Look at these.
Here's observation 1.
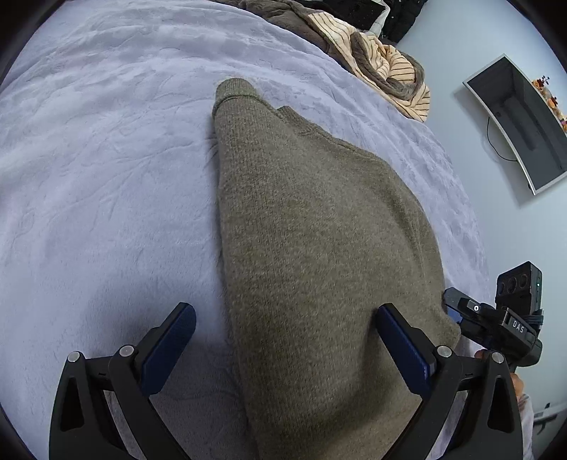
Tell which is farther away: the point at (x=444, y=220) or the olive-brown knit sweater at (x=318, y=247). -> The point at (x=444, y=220).
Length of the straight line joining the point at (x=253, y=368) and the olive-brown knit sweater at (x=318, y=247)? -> 6 centimeters.
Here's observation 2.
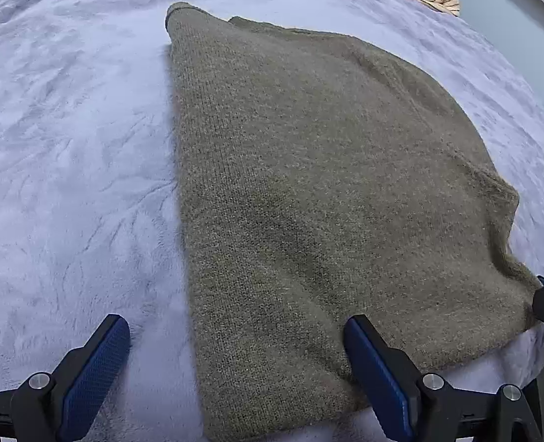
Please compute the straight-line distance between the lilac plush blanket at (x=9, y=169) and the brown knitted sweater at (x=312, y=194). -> 18 centimeters.
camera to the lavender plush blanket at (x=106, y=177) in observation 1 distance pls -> 10 centimeters.
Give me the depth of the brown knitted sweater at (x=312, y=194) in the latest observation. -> 13 centimeters.
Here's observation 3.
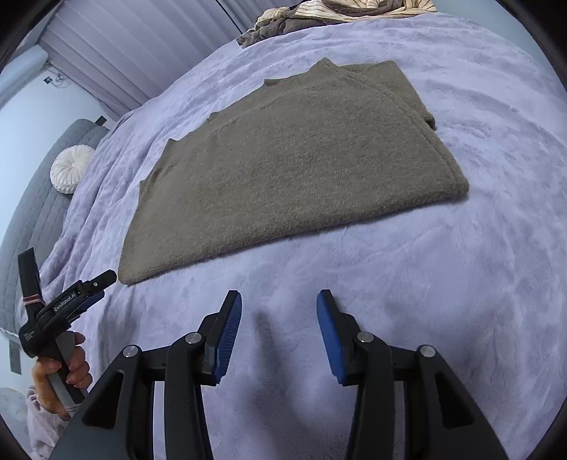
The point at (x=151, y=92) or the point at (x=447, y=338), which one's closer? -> The point at (x=447, y=338).
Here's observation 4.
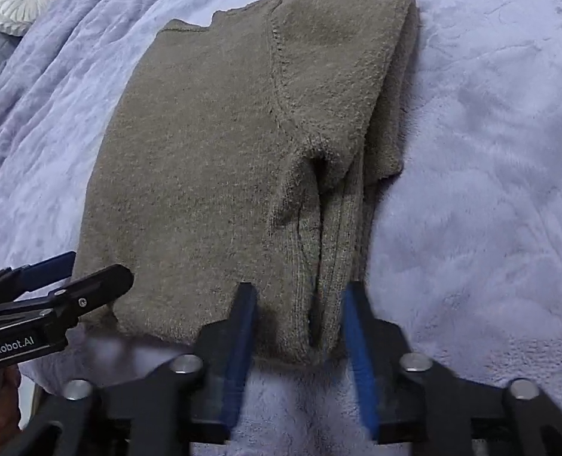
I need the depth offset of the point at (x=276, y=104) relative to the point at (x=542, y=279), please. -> 7 centimeters.
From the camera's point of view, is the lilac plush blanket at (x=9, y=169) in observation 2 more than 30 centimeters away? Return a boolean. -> False
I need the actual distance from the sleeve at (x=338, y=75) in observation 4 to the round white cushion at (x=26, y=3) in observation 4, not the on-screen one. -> 149 centimeters.
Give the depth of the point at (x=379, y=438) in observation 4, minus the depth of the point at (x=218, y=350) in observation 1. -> -4 centimeters.
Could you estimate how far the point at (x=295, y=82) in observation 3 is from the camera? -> 26 centimeters.
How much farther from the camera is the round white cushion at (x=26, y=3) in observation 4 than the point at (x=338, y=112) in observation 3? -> 76 centimeters.
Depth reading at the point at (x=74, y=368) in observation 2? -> 7 centimeters.
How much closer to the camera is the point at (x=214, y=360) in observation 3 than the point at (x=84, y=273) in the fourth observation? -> 16 centimeters.
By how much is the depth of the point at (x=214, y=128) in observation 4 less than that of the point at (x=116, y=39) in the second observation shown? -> 4 centimeters.
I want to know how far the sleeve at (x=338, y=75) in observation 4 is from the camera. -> 16 centimeters.
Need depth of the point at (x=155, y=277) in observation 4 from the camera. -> 19 centimeters.
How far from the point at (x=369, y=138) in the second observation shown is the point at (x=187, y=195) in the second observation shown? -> 10 centimeters.
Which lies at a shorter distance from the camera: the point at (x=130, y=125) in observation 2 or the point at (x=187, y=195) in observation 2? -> The point at (x=187, y=195) in observation 2.
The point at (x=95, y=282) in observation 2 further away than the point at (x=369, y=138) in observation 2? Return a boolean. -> False
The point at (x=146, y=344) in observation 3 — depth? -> 19 centimeters.
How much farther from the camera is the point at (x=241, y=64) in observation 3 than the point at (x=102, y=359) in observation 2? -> 37 centimeters.
